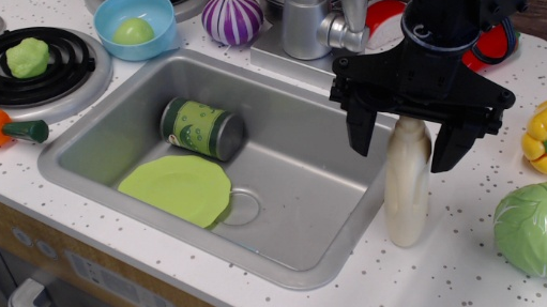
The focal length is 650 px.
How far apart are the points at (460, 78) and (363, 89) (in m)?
0.055
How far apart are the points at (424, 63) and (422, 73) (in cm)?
0.7
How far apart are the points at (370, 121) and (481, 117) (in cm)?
6.2
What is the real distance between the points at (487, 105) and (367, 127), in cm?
7.0
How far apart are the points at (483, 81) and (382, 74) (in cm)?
5.7
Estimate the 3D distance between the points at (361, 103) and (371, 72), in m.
0.019
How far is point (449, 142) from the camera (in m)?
0.378
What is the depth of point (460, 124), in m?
0.369
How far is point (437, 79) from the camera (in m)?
0.342
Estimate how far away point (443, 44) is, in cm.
31.4
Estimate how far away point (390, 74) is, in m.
0.362
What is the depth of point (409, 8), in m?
0.327
